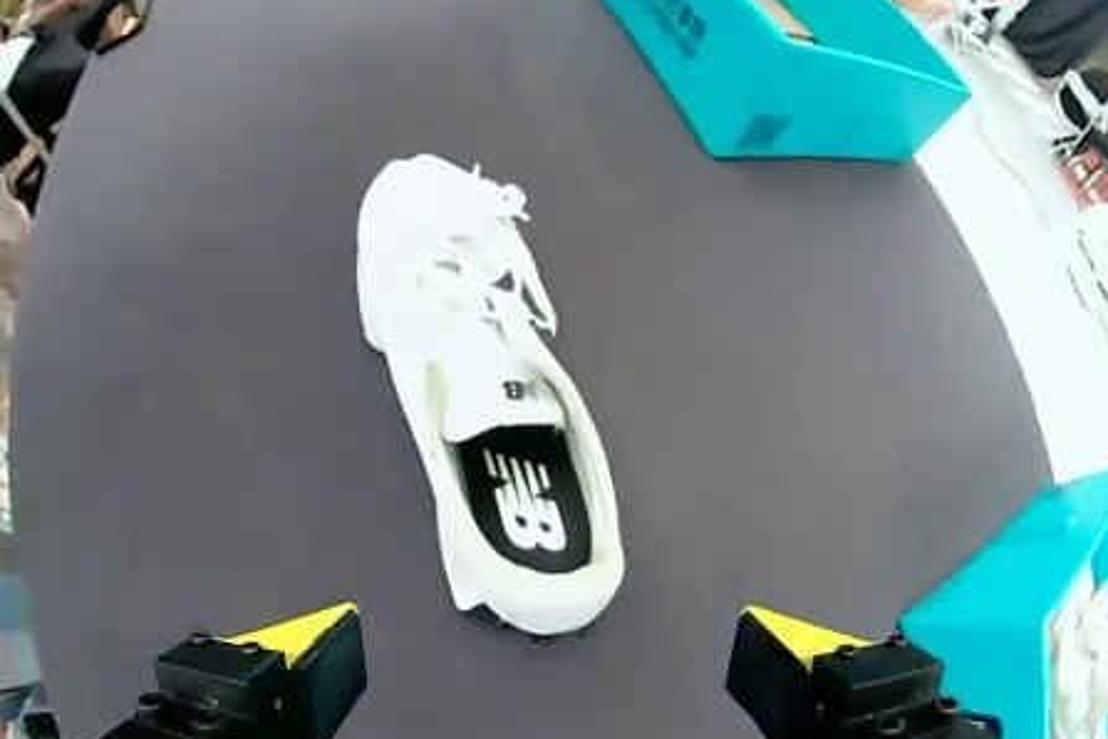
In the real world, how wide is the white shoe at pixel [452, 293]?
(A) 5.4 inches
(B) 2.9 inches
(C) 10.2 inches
B
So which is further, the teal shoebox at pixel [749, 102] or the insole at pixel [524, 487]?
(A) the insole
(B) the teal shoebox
B
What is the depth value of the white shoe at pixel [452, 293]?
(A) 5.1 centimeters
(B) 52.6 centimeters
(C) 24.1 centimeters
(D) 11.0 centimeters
C
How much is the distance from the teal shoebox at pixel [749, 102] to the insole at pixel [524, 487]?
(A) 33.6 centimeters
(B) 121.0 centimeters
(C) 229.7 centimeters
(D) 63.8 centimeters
A
